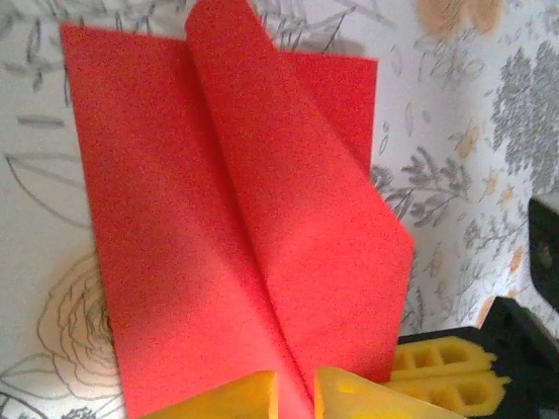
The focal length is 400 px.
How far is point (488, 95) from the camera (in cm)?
20.9
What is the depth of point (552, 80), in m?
0.268
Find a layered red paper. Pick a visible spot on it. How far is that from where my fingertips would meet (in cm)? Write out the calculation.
Where the fingertips would meet: pixel (297, 387), depth ~ 9.4 cm
Layered red paper: pixel (253, 252), depth ~ 12.1 cm
Forward = object depth - fingertip depth = 12.1 - 9.4 = 2.7 cm
Right of the fingertips ~ -1.3 cm
Down from the fingertips ~ -3.2 cm
Distance = sqrt(forward**2 + right**2 + down**2) = sqrt(2.7**2 + (-1.3)**2 + (-3.2)**2) = 4.4 cm
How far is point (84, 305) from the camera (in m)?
0.092
